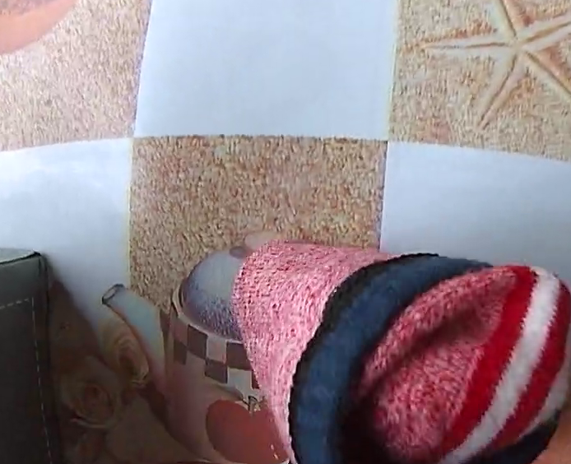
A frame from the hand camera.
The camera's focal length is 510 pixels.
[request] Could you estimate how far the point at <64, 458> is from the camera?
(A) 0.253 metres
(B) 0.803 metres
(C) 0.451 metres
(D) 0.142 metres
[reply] D
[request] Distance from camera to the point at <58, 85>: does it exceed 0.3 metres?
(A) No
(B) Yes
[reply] A
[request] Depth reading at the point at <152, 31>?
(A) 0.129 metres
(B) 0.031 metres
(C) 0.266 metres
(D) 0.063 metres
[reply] A
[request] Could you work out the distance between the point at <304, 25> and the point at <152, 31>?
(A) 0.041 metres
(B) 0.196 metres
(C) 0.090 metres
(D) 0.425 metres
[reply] A
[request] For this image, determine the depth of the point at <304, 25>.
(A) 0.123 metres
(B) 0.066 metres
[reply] A
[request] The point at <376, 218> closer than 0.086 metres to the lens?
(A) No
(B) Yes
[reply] A
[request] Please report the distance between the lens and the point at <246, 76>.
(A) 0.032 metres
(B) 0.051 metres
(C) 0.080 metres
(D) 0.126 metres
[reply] D
